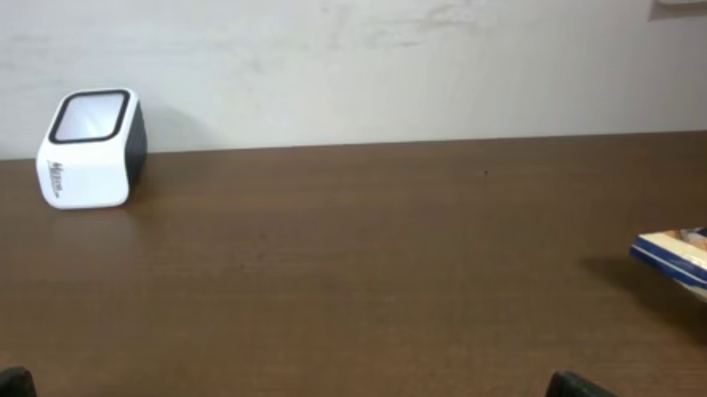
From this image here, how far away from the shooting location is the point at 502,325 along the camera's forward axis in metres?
0.357

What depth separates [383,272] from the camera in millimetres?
408

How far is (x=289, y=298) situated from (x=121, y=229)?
0.648ft

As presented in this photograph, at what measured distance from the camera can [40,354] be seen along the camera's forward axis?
1.072 feet

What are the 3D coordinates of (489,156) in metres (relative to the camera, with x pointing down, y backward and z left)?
(-0.046, -0.594, -0.147)

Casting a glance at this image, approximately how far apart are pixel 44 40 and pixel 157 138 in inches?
6.53

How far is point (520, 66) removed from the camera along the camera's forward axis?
0.595m

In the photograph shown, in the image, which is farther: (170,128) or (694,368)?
(170,128)

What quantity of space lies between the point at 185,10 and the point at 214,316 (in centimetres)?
35.2

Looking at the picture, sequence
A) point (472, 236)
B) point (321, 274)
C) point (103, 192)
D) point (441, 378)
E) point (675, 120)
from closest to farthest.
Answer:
point (441, 378) → point (321, 274) → point (472, 236) → point (103, 192) → point (675, 120)

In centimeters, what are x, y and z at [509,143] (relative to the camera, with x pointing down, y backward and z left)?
(-6.3, -62.4, -17.5)

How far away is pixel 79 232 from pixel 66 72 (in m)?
0.222

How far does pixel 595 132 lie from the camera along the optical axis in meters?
0.637

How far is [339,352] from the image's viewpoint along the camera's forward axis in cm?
33.3

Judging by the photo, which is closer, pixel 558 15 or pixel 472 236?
pixel 472 236

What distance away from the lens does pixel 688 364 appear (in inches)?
13.00

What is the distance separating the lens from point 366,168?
0.572 meters

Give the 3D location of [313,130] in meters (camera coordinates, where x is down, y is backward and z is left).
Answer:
(-0.081, -0.620, 0.049)

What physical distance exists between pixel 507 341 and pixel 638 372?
72 mm

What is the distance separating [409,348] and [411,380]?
1.03 inches

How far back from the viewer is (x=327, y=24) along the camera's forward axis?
0.562 metres

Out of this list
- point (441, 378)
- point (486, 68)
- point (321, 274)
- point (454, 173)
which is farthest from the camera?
point (486, 68)
